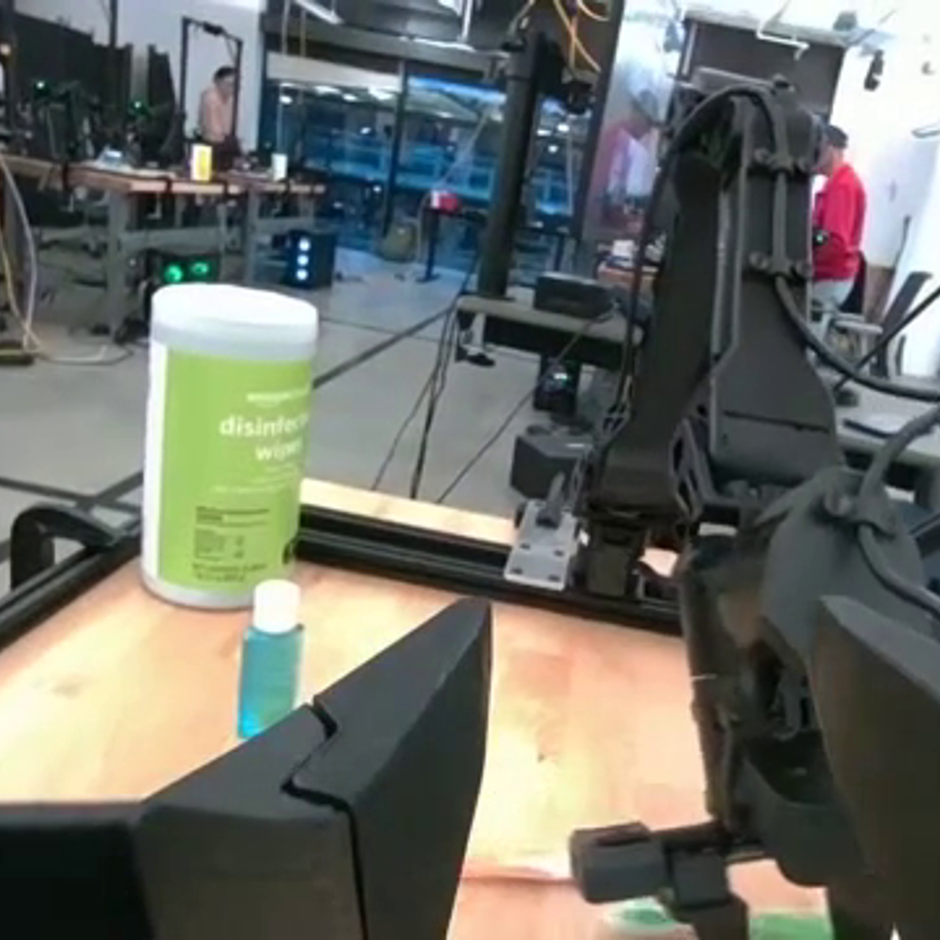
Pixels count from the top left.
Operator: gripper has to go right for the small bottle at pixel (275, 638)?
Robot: Nope
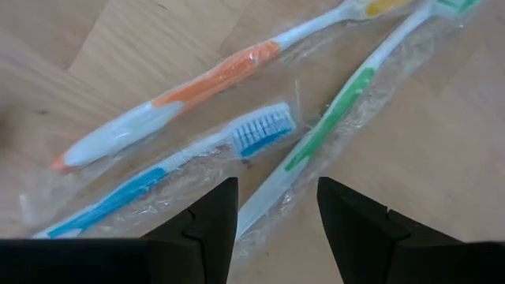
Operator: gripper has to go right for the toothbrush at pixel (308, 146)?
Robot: Yep
